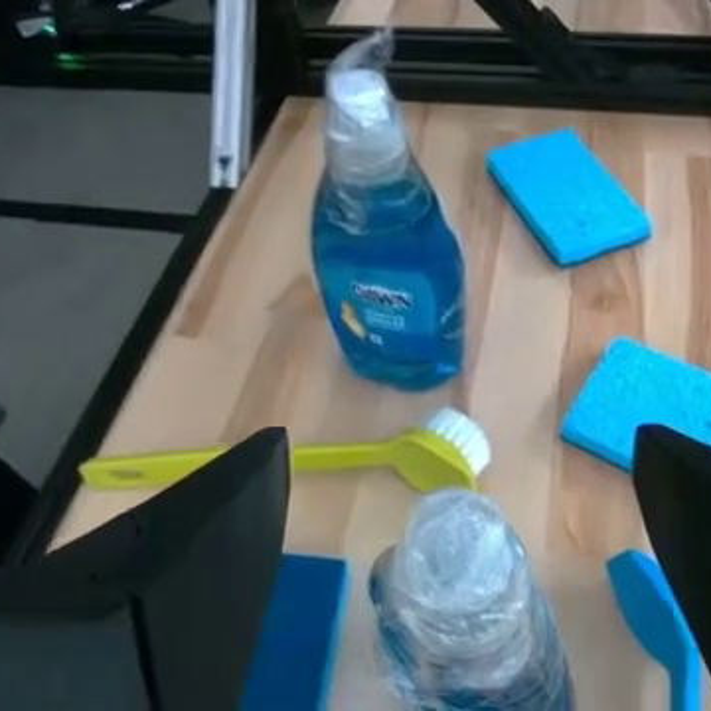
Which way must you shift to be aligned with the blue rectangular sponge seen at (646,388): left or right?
Right.
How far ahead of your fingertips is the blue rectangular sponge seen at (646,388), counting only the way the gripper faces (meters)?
0.194 meters from the fingertips.
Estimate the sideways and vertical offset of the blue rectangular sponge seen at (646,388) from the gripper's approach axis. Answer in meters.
You'd move 0.102 meters right and 0.070 meters down.
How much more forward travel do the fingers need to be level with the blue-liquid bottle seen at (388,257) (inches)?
About 6.5 inches.
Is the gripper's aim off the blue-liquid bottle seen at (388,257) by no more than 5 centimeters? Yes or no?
yes
